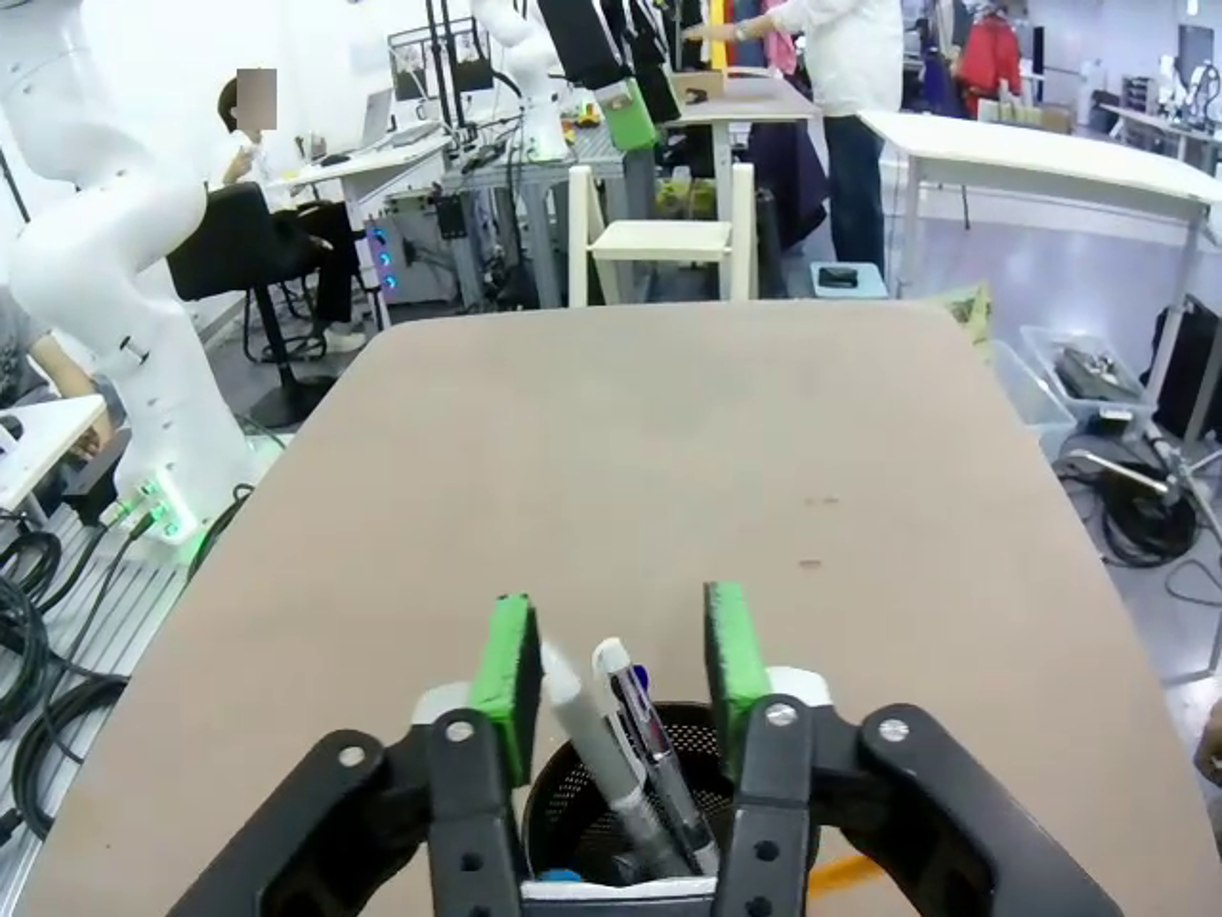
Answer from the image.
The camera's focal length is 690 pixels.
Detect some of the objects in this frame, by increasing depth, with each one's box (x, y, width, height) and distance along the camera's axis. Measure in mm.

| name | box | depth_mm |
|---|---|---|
| white table | [0, 395, 107, 117] | 793 |
| white table | [861, 113, 361, 288] | 1294 |
| white chair | [569, 164, 189, 144] | 1449 |
| clear plastic bin | [989, 342, 88, 120] | 1760 |
| black office chair | [168, 183, 168, 247] | 1904 |
| white table | [269, 132, 180, 199] | 2012 |
| clear plastic bin | [1022, 327, 133, 109] | 2060 |
| white table | [664, 76, 153, 146] | 2061 |
| cardboard box | [670, 71, 56, 30] | 2083 |
| laptop | [313, 90, 80, 74] | 2322 |
| red jacket | [957, 15, 65, 102] | 4276 |
| cardboard box | [1039, 105, 36, 29] | 4452 |

